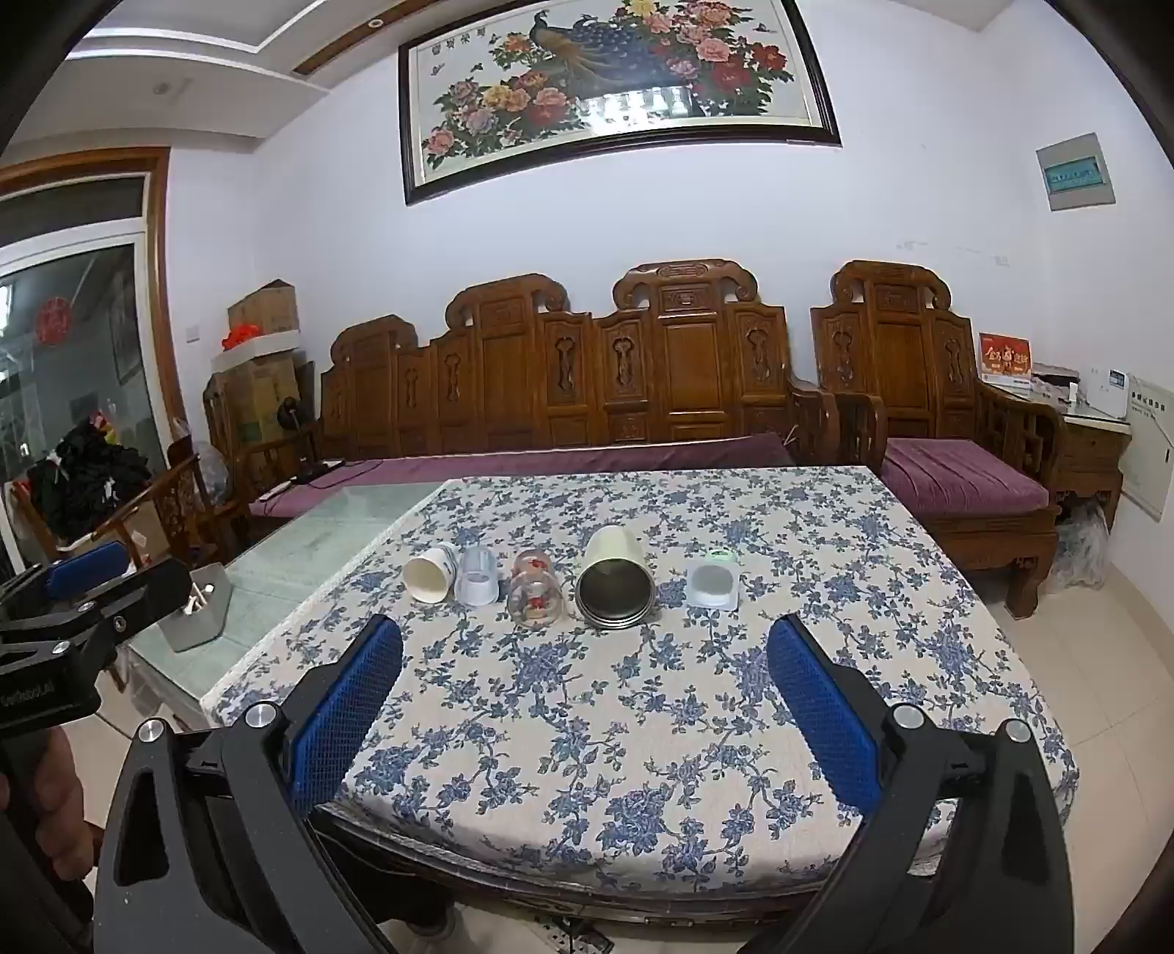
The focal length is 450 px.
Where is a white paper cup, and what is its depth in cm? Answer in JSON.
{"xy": [430, 574], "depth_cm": 59.1}
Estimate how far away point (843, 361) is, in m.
1.376
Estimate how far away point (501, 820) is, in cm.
28.8
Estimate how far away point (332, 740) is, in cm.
7.3
